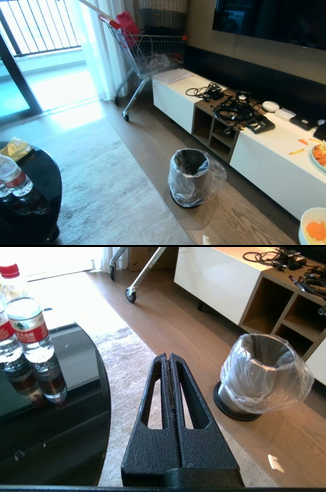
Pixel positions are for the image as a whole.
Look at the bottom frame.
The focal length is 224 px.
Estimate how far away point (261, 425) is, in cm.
94.0
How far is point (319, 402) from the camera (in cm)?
104.4
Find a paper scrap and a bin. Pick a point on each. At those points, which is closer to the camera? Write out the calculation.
Paper scrap: at (275, 463), depth ≈ 83.4 cm
Bin: at (262, 378), depth ≈ 74.7 cm
Comparison: 74.7 < 83.4
Answer: bin
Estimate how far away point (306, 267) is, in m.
1.057
